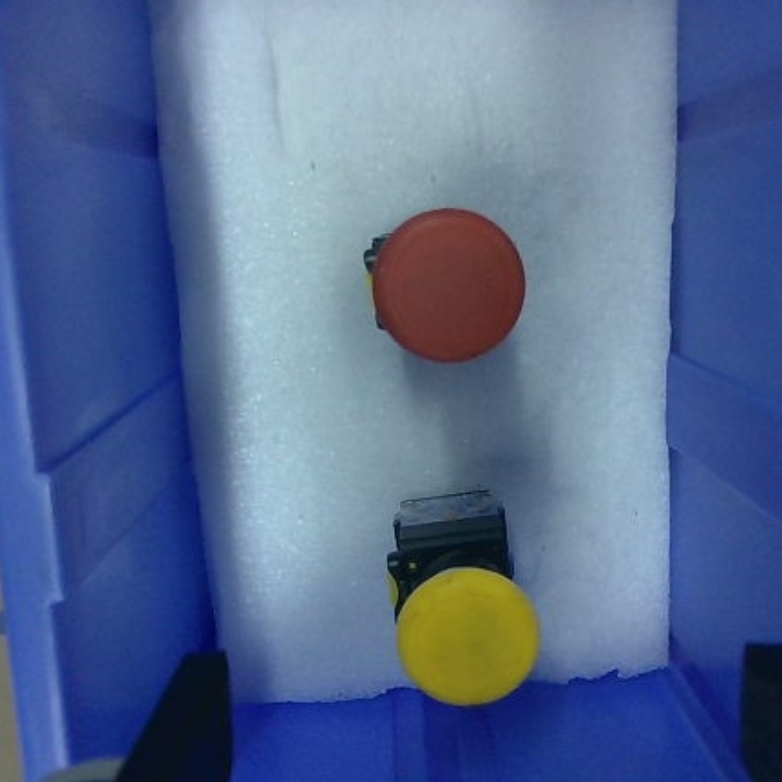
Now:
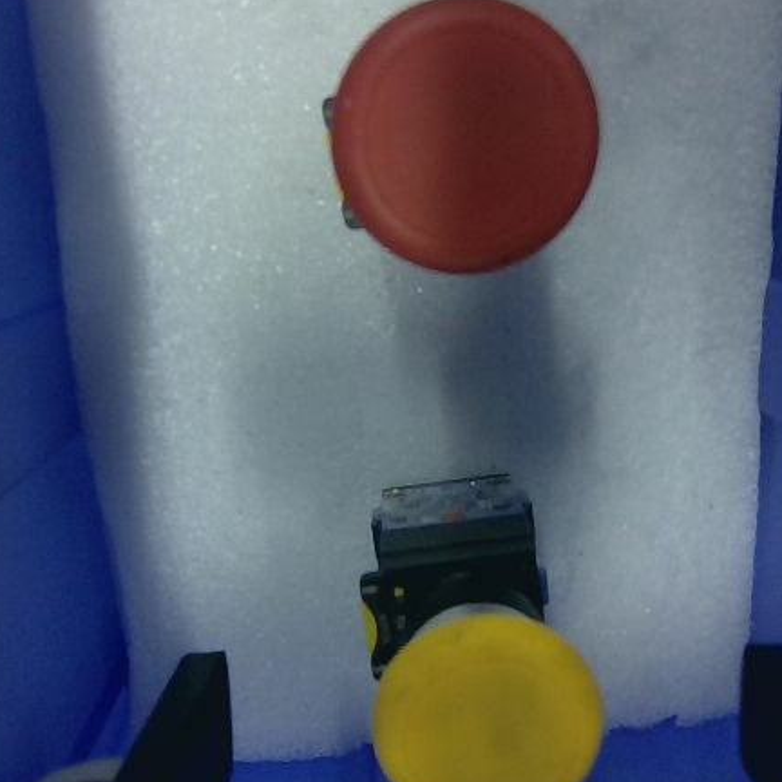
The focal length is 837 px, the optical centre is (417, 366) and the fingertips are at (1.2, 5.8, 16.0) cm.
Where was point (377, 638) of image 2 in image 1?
[398, 596]
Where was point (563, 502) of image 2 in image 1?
[529, 510]
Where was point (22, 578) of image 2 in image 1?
[158, 560]
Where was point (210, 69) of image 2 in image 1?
[285, 218]
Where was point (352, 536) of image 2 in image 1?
[379, 535]
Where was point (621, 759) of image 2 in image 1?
[576, 700]
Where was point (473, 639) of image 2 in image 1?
[458, 582]
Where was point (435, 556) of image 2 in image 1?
[436, 541]
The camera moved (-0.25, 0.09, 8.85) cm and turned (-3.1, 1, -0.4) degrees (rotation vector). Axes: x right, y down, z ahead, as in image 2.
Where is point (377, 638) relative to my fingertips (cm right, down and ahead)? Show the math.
In image 1: (398, 596)
Lens distortion: small
Corrected for the turn = (398, 596) rotated by (3.1, -1, 0.4) degrees = (382, 548)
Parallax in y = 548 - 638 = -90 px
Pixels from centre = 548 - 366 = 182 px
Depth = (focal length × move down - pixels from centre × move ahead) / parallax = (837 × 0.09 - 182 × 8.85) / (-90) = (75.33 - 1610.7) / (-90) = -1535.37 / (-90) = 17.1 cm
Right of the camera = (x - centre x) × depth / focal length = (377 - 417) × 17.1 / 837 = -0.8 cm
Down from the camera = (y - centre y) × depth / focal length = (638 - 366) × 17.1 / 837 = 5.6 cm
From the fingertips = (right, down, depth) - fingertips = (-0.8, 5.6, 17.1) - (1.2, 5.8, 16.0) = (-2.0, -0.2, 1.1) cm
Is that point where the fingertips would close? maybe
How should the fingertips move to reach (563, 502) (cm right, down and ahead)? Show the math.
In image 1: (529, 510)
Lens distortion: small
Corrected for the turn = (529, 510) rotated by (3.1, -1, 0.4) degrees = (513, 464)
Parallax in x = 513 - 563 = -50 px
Pixels from centre = 513 - 417 = 96 px
Depth = (focal length × move right - pixels from centre × move ahead) / parallax = (837 × (-0.25) - 96 × 8.85) / (-50) = (-209.25 - 849.6) / (-50) = -1058.85 / (-50) = 21.2 cm
Right of the camera = (x - centre x) × depth / focal length = (563 - 417) × 21.2 / 837 = 3.7 cm
Down from the camera = (y - centre y) × depth / focal length = (502 - 366) × 21.2 / 837 = 3.4 cm
From the fingertips = (right, down, depth) - fingertips = (3.7, 3.4, 21.2) - (1.2, 5.8, 16.0) = (2.5, -2.4, 5.2) cm
Is that point where the fingertips would close? no
